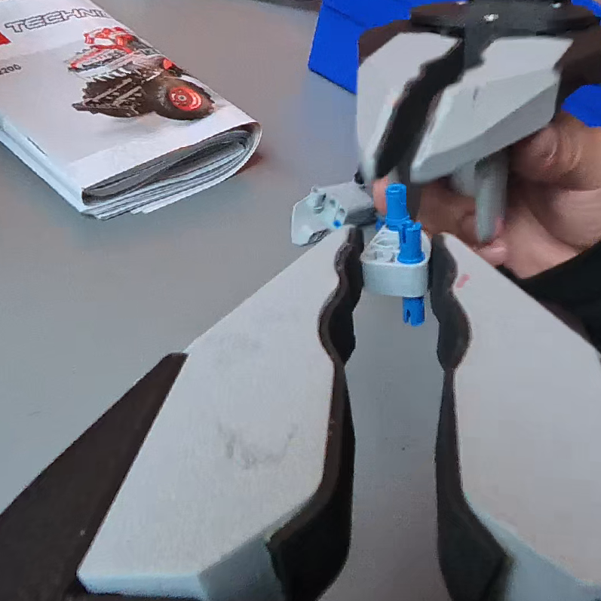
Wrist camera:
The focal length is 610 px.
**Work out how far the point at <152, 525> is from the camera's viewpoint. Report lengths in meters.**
0.073 meters.

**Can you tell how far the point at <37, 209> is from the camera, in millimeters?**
278 millimeters.

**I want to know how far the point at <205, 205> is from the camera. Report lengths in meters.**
0.312 meters.

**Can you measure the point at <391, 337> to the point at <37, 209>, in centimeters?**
16.3 centimeters.

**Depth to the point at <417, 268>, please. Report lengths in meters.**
0.129 meters.

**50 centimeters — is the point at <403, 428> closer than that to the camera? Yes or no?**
Yes.

